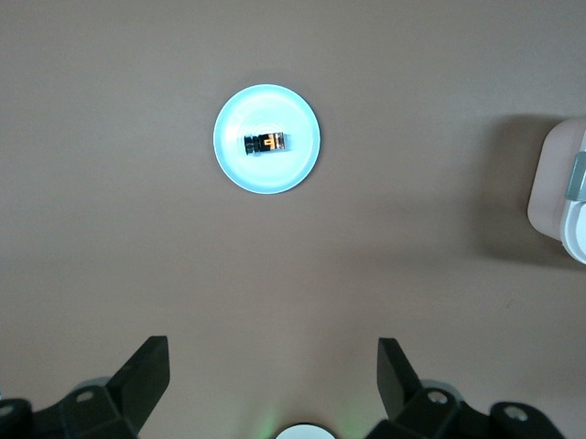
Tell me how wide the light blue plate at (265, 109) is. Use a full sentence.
The physical width of the light blue plate at (265, 109) comes out to 7.3 inches.
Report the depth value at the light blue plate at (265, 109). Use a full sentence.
The distance from the camera to the light blue plate at (265, 109) is 24.1 inches.
